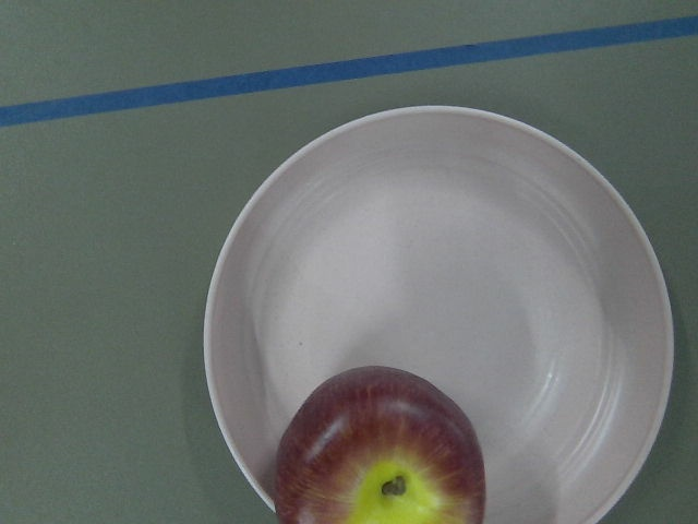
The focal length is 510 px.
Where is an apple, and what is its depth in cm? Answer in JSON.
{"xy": [378, 448], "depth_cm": 16.6}
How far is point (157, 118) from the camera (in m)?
0.25
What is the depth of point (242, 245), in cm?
22.2
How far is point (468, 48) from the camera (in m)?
0.26
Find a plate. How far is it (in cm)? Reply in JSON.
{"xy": [444, 245], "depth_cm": 24.1}
